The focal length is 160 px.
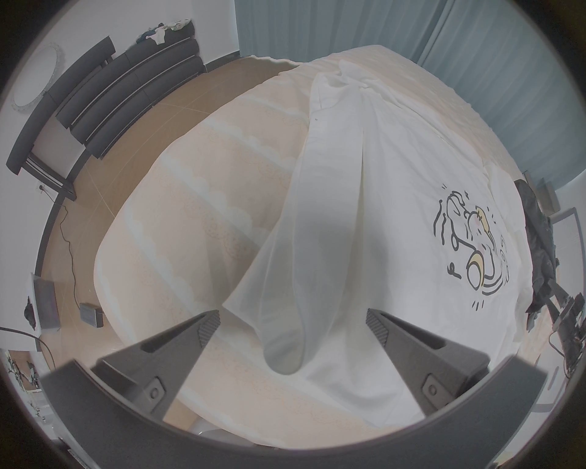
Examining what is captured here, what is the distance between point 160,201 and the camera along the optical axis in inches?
5.10

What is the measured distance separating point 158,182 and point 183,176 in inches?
1.36

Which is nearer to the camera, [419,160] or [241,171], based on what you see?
[241,171]

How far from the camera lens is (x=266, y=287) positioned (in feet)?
0.376

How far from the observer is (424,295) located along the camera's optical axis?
0.120 meters

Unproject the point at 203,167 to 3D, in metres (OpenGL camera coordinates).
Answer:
(-0.091, 0.069, -0.143)

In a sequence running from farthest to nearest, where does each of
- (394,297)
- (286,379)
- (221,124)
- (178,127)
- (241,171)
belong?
1. (178,127)
2. (221,124)
3. (241,171)
4. (394,297)
5. (286,379)

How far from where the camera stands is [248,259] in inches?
4.72

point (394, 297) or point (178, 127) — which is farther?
point (178, 127)

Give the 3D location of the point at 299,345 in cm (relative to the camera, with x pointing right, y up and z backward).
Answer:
(0.5, -8.3, -10.4)

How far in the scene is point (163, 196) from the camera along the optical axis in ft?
0.432

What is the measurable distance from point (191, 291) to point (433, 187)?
0.290 metres

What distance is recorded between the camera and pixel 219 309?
10.7cm

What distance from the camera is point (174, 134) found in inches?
27.33

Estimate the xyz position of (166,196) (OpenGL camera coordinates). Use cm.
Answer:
(-12.7, 3.9, -13.2)

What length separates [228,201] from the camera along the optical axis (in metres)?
0.133

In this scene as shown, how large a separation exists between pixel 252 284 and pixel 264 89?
29.0cm

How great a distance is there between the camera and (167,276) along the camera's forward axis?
0.110 m

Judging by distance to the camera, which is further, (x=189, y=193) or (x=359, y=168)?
(x=359, y=168)

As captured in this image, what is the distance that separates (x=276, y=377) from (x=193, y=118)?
3.905 ft

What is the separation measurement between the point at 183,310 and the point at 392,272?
7.08 inches

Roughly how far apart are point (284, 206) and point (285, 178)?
0.030m

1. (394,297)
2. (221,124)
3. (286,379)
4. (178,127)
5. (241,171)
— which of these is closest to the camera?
(286,379)
